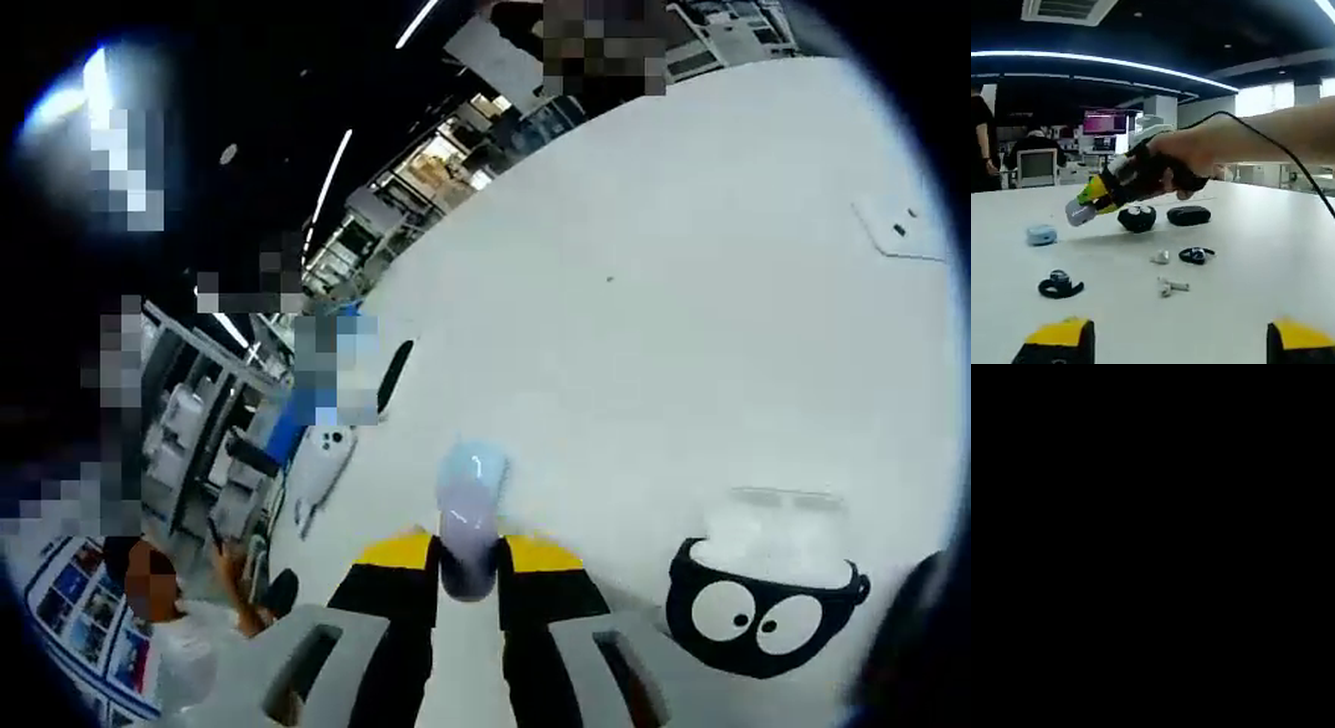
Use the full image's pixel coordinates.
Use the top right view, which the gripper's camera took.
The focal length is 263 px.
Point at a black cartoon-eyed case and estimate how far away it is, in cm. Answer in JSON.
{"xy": [1136, 218], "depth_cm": 45.3}
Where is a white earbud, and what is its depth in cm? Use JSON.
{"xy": [1174, 287], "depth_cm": 25.7}
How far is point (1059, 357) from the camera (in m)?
0.072
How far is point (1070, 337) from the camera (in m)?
0.085
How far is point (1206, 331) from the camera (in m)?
0.189
